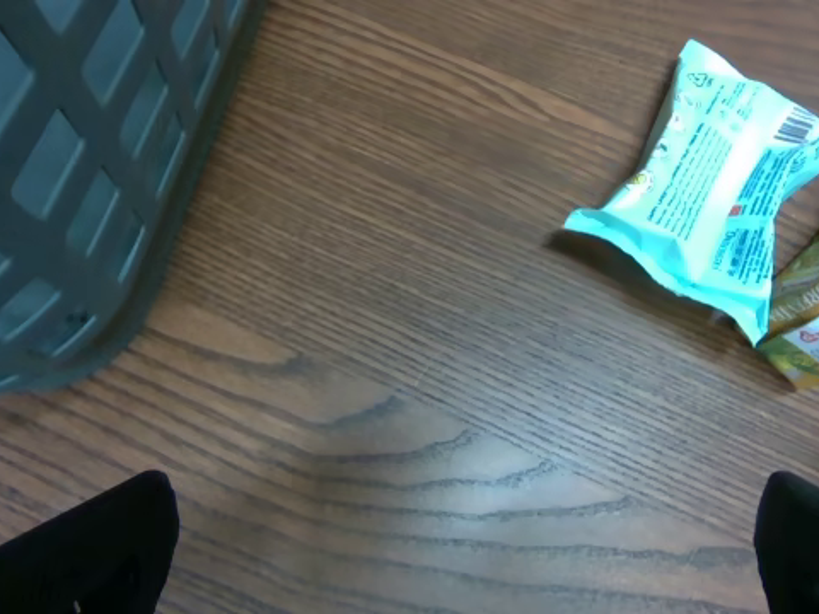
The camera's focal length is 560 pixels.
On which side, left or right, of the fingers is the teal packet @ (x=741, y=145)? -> I'm going with right.
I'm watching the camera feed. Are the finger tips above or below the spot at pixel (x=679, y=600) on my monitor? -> The finger tips appear above the spot at pixel (x=679, y=600) in the image.
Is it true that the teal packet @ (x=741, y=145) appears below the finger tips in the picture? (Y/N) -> N.
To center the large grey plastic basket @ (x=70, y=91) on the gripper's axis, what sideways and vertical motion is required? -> Shift 85 millimetres to the left and 62 millimetres up.
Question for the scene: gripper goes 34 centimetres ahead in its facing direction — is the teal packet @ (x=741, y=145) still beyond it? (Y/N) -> N
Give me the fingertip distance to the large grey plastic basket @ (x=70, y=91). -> My estimate: 120 millimetres.
